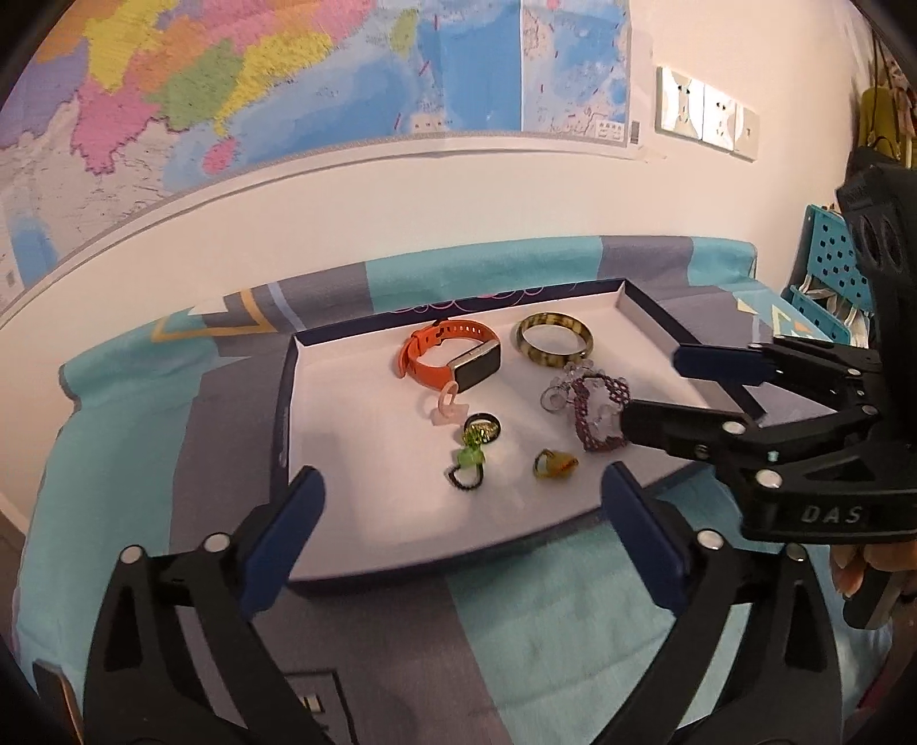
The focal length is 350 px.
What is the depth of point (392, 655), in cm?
11.6
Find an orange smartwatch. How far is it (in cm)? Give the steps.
Location: (479, 363)
Edges: (398, 356), (500, 356)
Size in pixels = 500 - 398 = 102 px
Real size ≈ 7.0 cm
Depth = focal length * real size / size in pixels = 350 * 7.0 / 102 = 24.0 cm
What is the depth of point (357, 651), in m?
0.12
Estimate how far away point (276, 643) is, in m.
0.11
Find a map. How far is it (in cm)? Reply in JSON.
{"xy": [361, 73], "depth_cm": 20.6}
